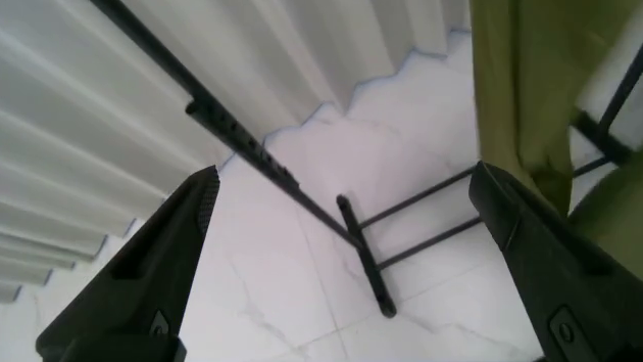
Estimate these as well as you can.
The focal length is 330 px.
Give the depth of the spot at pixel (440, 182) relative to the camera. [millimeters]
It's about 1016 millimeters away.
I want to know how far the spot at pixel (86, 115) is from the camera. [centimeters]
About 100.8 centimeters.
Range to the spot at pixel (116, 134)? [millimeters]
Estimated at 1097 millimeters.
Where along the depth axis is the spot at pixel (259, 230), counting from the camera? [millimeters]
The spot at pixel (259, 230) sits about 1202 millimeters away.
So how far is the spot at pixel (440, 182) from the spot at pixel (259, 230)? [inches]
About 25.2 inches apart.
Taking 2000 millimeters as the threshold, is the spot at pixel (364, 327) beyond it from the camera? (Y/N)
N
